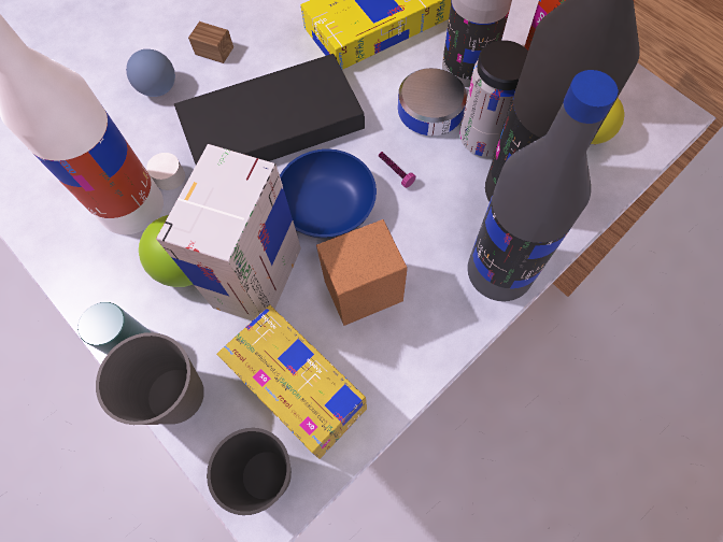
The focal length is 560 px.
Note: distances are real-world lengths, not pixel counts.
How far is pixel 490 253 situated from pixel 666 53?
484 mm

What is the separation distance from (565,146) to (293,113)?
0.386m

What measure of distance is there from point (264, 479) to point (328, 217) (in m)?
0.292

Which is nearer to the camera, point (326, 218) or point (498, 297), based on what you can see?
point (498, 297)

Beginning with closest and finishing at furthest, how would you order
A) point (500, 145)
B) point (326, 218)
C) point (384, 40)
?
point (500, 145) < point (326, 218) < point (384, 40)

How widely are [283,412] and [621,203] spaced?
1.515 feet

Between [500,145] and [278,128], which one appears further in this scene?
[278,128]

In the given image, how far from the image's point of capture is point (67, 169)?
53.8cm

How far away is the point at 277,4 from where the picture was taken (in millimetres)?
800

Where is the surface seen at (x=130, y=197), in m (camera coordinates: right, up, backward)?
(-0.244, 0.078, -0.610)

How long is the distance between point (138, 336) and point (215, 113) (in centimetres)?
30.1

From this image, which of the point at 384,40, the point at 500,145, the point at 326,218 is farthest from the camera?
the point at 384,40

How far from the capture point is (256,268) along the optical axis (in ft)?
1.717

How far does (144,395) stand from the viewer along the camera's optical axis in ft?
1.896

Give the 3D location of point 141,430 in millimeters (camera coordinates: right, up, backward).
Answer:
(-510, -372, -1334)

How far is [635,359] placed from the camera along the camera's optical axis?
4.471 ft

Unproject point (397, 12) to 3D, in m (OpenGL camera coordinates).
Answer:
(0.048, 0.339, -0.735)

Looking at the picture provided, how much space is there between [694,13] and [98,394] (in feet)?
2.695

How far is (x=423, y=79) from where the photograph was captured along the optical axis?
27.49 inches

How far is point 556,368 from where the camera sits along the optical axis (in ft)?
4.464

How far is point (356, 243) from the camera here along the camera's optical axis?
0.544m

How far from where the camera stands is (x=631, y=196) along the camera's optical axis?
26.22 inches
